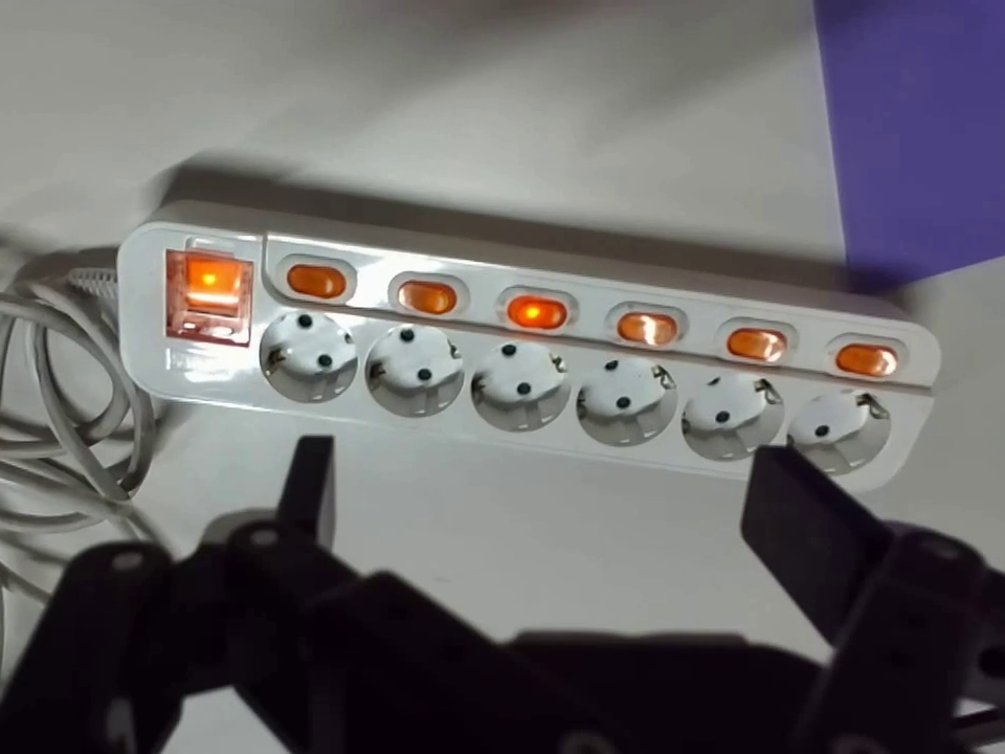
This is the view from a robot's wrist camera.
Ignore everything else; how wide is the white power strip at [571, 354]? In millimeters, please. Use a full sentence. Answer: Edge to edge, the white power strip at [571, 354] spans 78 millimeters.
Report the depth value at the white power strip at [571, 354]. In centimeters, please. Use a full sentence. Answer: The z-distance from the camera to the white power strip at [571, 354] is 29.7 centimeters.
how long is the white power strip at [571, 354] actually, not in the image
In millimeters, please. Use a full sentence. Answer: The true length of the white power strip at [571, 354], not its pixel size, is 313 millimeters.
